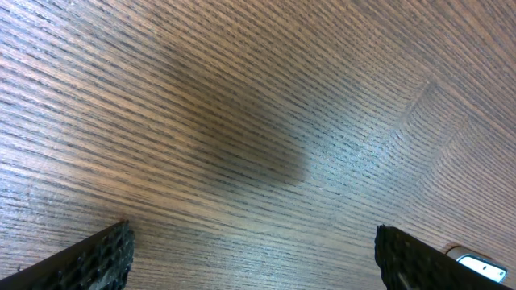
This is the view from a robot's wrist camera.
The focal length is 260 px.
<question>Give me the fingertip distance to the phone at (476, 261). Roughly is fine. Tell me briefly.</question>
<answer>The gap between the jaw tips and the phone at (476, 261) is about 0.17 m.</answer>
